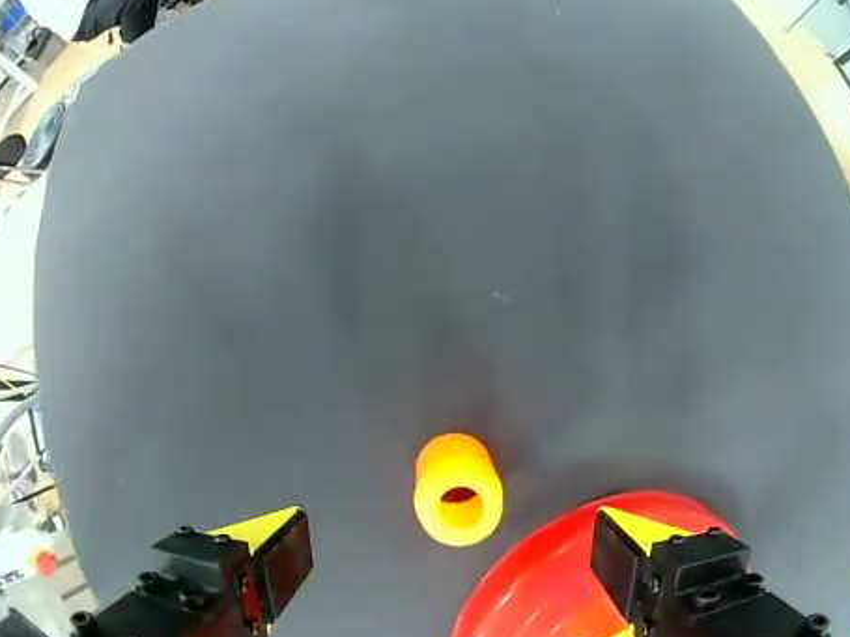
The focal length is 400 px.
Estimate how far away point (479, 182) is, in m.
0.17
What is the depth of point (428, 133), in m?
0.17
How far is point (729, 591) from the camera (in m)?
0.06
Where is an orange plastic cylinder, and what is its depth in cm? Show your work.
Position in the image: (460, 490)
Opposite edges: (415, 490), (503, 490)
Size in the image = 503 − 415 = 88 px
True size ≈ 2.7 cm
Depth = focal length × true size ÷ size in the image = 400 × 2.7 ÷ 88 = 12.3 cm
